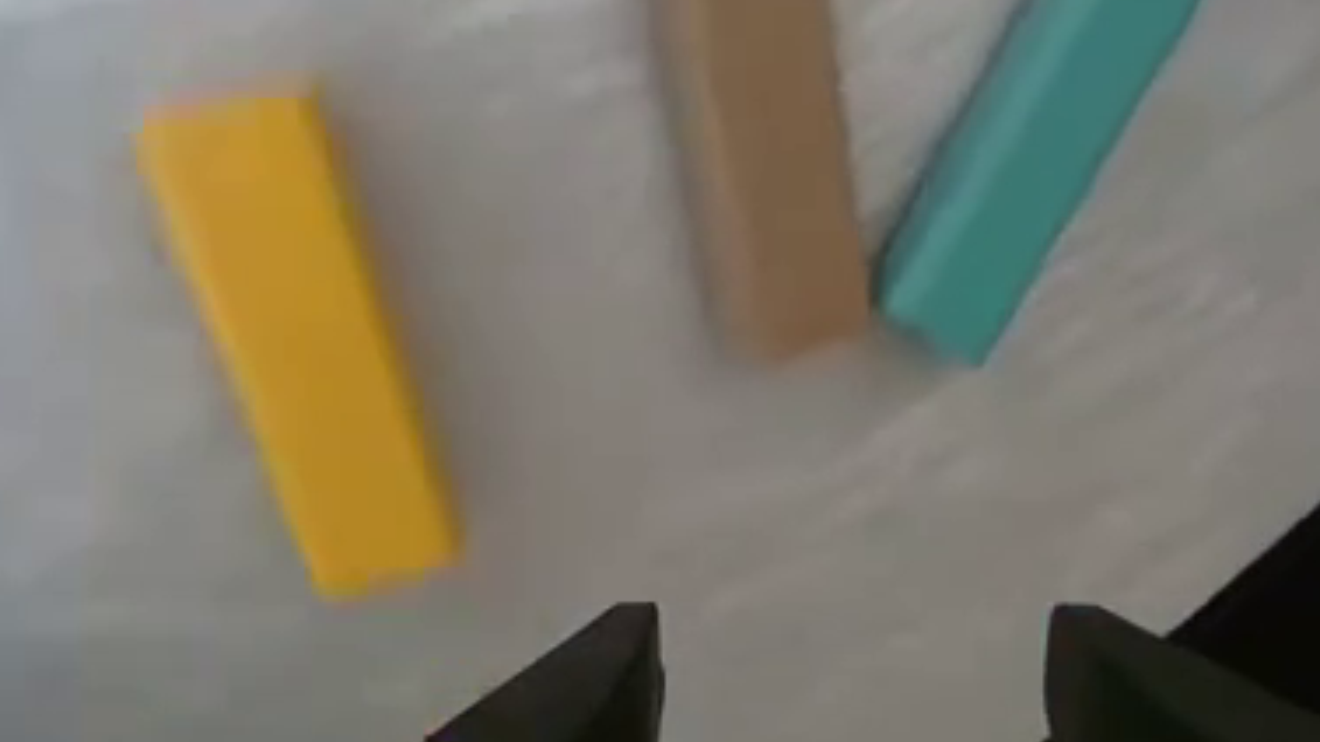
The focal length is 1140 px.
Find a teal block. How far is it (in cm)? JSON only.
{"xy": [1041, 85], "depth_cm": 18.5}
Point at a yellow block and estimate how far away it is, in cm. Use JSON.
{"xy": [295, 337], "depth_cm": 15.9}
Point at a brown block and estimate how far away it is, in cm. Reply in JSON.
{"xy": [754, 106], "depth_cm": 17.1}
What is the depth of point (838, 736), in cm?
24.8
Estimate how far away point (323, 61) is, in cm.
16.2
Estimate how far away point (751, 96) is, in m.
0.170
